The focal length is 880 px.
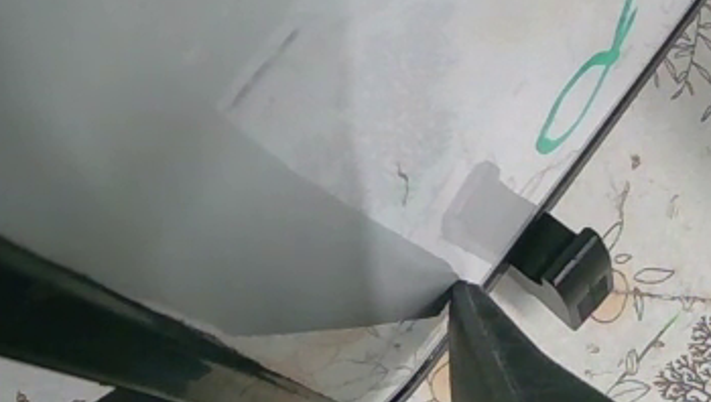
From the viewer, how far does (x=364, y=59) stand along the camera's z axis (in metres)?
0.073

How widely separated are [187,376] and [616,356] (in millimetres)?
143

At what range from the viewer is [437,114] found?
9.4 cm

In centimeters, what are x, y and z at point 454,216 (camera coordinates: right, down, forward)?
(1.4, 0.2, 12.4)

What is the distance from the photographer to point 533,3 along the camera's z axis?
0.097 meters

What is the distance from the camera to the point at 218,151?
0.211 feet

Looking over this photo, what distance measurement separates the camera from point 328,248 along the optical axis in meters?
0.091

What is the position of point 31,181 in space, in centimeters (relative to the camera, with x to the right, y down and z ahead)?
(-1.9, -0.1, 5.1)

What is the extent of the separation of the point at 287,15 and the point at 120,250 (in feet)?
0.066

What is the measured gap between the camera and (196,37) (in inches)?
2.14

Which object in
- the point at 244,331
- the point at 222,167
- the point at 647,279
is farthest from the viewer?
the point at 647,279

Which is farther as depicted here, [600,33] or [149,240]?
[600,33]

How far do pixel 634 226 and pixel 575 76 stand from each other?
0.266ft

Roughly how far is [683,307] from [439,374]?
0.063 metres

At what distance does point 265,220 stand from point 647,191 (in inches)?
5.84

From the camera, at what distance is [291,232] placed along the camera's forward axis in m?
0.082

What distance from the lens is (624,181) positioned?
7.95 inches

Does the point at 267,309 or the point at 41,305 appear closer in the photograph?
the point at 41,305

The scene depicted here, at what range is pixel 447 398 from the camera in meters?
0.193

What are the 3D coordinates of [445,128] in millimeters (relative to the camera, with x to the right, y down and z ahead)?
(10, -8, 99)

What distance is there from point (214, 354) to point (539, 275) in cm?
9.6

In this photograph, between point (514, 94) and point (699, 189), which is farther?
point (699, 189)

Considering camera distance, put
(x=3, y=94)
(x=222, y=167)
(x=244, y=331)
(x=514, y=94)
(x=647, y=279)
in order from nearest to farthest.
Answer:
(x=3, y=94) < (x=222, y=167) < (x=244, y=331) < (x=514, y=94) < (x=647, y=279)
